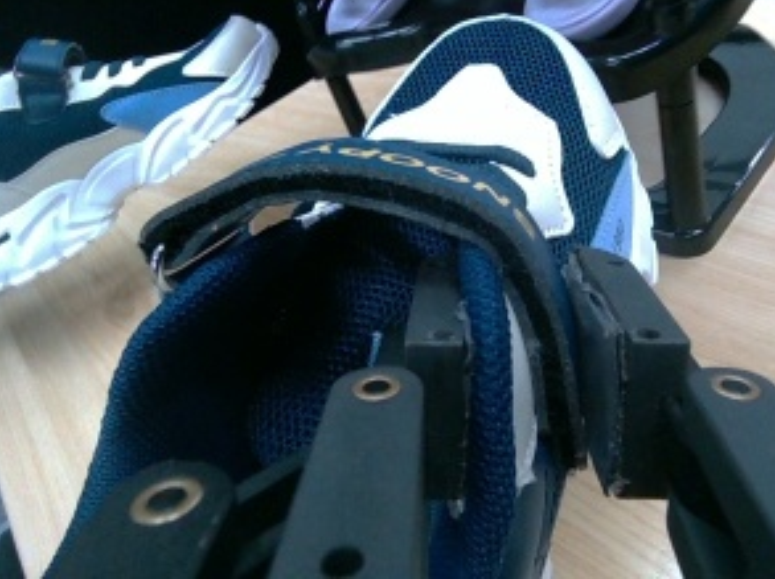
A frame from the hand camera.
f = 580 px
Is the sneaker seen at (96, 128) closer to the image's left edge than to its right edge? Answer: yes
If this photo were printed on thin paper and viewed from the printed side, on which side would the sneaker be: right or left? Answer: left
